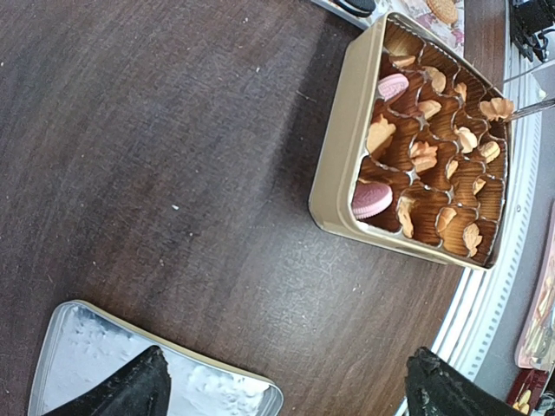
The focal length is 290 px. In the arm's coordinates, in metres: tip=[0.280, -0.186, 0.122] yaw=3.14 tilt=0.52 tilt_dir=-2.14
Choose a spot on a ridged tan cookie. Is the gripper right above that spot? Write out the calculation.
Ridged tan cookie: at (447, 13)
Going straight down, the gripper lands at: (240, 291)
Offset right in the picture ≈ 0.237 m
Offset up in the picture ≈ 0.303 m
Picture right, in the arm's axes = (cos(yaw), sin(yaw)) = (cos(3.14), sin(3.14)) = (-1.000, 0.002)
Picture up, in the arm's axes = (-sin(yaw), cos(yaw)) = (-0.002, -1.000)
Move = offset right × picture right + offset up × picture up = 0.237 × (-1.000, 0.002) + 0.303 × (-0.002, -1.000) = (-0.238, -0.303) m
New position = tip + move = (0.280, -0.186) + (-0.238, -0.303) = (0.042, -0.489) m
Distance to move = √((-0.238)² + (-0.303)²) = 0.385 m
Lined up (within 0.02 m)? 0.385 ≥ 0.02, so no
